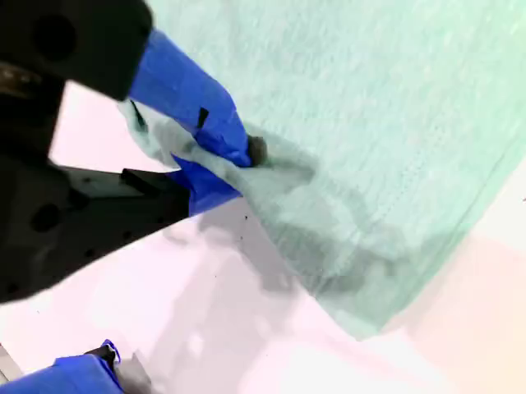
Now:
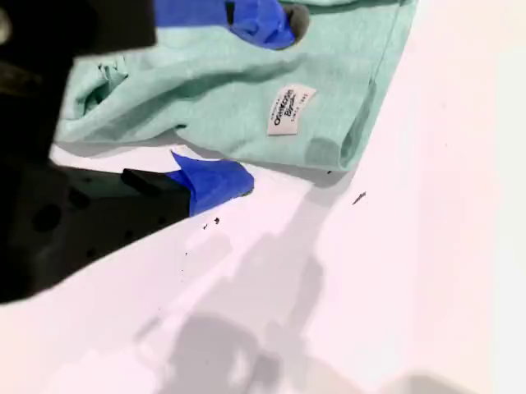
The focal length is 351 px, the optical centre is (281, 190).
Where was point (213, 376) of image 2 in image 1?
out of view
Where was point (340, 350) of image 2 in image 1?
out of view
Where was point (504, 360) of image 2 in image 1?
out of view
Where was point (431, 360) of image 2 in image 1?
out of view
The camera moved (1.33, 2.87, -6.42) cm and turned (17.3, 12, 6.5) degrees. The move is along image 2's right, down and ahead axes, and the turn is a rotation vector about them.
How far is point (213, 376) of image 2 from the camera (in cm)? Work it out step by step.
Match in image 1: out of view, so can't triangulate
Estimated depth ≈ 15.6 cm
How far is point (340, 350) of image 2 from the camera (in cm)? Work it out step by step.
Match in image 1: out of view, so can't triangulate
Estimated depth ≈ 13.9 cm
